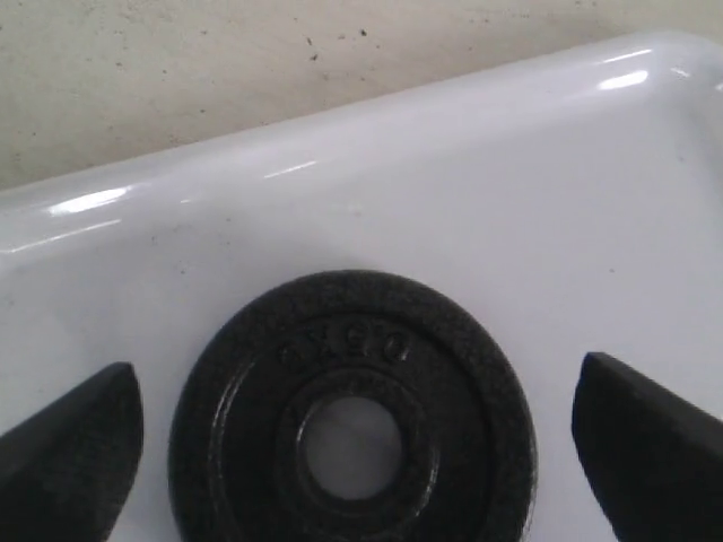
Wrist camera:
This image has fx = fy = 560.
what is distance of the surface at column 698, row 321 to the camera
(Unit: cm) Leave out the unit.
16.9
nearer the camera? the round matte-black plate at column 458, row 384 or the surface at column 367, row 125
round matte-black plate at column 458, row 384
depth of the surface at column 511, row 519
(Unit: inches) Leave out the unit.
5.2
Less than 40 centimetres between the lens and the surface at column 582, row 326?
Yes
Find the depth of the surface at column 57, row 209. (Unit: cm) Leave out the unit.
15.4
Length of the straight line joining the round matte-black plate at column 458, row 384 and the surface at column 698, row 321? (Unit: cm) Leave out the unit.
8.3
